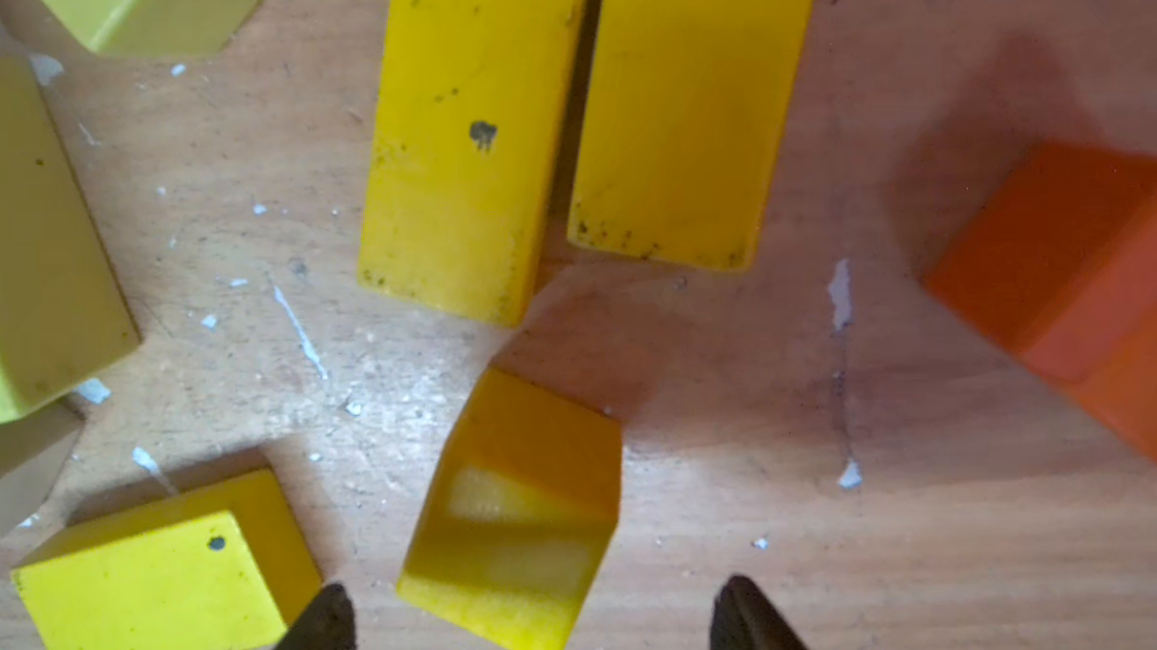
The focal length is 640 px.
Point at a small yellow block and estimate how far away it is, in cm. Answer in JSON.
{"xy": [181, 580], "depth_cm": 13.3}
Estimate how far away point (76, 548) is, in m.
0.14
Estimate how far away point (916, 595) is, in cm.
12.6
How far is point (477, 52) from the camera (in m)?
0.10
